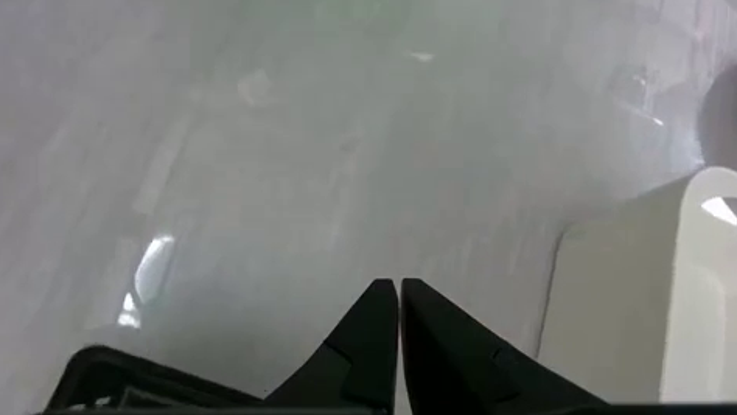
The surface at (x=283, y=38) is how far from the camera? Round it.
0.25 meters
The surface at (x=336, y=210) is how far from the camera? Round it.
0.24 meters
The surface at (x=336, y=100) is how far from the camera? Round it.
0.25 meters
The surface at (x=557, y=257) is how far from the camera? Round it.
0.27 meters
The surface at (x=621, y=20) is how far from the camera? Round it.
0.32 meters
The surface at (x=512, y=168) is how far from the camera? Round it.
0.27 meters
